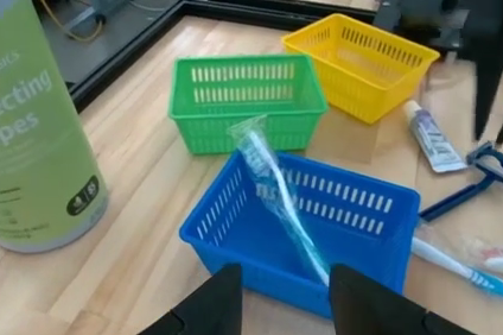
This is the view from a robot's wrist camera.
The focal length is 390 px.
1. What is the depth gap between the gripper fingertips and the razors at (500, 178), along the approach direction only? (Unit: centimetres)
27.5
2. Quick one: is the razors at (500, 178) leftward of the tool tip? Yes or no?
No
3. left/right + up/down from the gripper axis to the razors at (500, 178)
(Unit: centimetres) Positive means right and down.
[23.5, 3.8]
